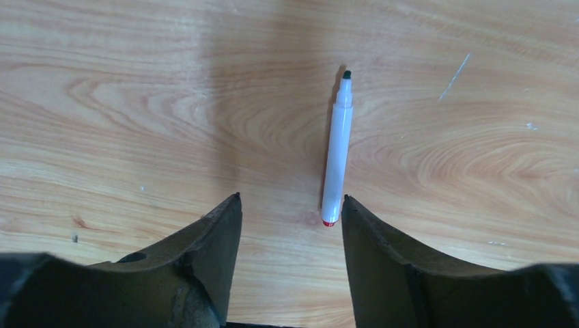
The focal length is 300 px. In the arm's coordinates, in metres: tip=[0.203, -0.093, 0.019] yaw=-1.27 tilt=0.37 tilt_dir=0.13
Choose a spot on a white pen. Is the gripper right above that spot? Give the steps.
White pen: pixel (343, 111)
Spot straight below the gripper: (290, 185)
Gap right in the picture ~ 0.024 m
Gap up in the picture ~ 0.044 m
Picture right, in the arm's axes = (cos(yaw), sin(yaw)) = (cos(-1.27), sin(-1.27)) = (0.296, -0.955)
Picture up, in the arm's axes = (-sin(yaw), cos(yaw)) = (0.955, 0.296)
Move = gap right * picture right + gap up * picture up = 0.024 * (0.296, -0.955) + 0.044 * (0.955, 0.296) = (0.049, -0.010) m
New position = tip + move = (0.203, -0.093) + (0.049, -0.010) = (0.252, -0.103) m
Distance to move = sqrt(0.049**2 + (-0.010)**2) = 0.050 m
Lined up (within 0.02 m)? 0.050 >= 0.02, so no
